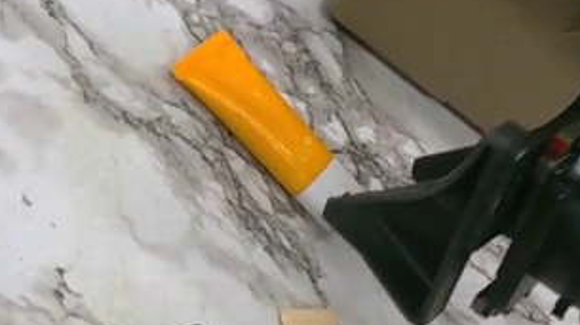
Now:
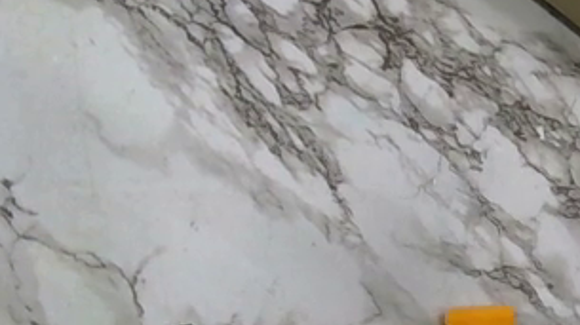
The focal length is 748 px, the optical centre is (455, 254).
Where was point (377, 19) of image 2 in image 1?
[350, 146]
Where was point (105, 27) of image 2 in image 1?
[140, 149]
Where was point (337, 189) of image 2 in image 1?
[317, 282]
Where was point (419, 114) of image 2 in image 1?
hidden
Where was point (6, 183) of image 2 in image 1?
[60, 271]
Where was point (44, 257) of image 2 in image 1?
out of view
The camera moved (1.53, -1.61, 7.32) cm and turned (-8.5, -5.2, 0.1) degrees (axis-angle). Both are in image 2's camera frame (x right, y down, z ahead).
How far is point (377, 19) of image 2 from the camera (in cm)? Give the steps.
Same point in image 1: (350, 146)
Lens distortion: small
Corrected for the turn = (350, 146) rotated by (8.5, 5.2, -0.1) degrees = (416, 31)
Shift in x = 416 - 377 = 39 px
Pixels from centre = 416 - 455 = -39 px
Depth = (focal length · move right - pixels from centre · move ahead) / shift = (748 · 1.53 - (-39) · 7.32) / 39 = (1144.44 - (-285.48)) / 39 = 1429.92 / 39 = 36.7 cm
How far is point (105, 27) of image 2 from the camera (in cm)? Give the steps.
Same point in image 1: (140, 149)
Lens distortion: small
Corrected for the turn = (140, 149) rotated by (8.5, 5.2, -0.1) degrees = (208, 39)
Shift in x = 208 - 105 = 103 px
Pixels from centre = 208 - 455 = -247 px
Depth = (focal length · move right - pixels from centre · move ahead) / shift = (748 · 1.53 - (-247) · 7.32) / 103 = (1144.44 - (-1808.04)) / 103 = 2952.48 / 103 = 28.7 cm
